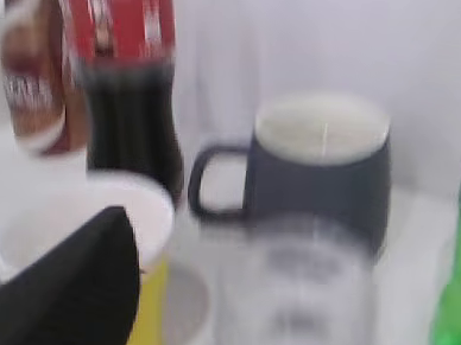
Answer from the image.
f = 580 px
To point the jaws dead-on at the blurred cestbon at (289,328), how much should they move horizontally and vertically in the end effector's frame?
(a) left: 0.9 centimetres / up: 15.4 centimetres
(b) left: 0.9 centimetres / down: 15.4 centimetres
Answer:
b
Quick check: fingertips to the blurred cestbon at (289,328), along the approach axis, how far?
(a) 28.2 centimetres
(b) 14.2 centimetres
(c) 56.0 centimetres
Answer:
b
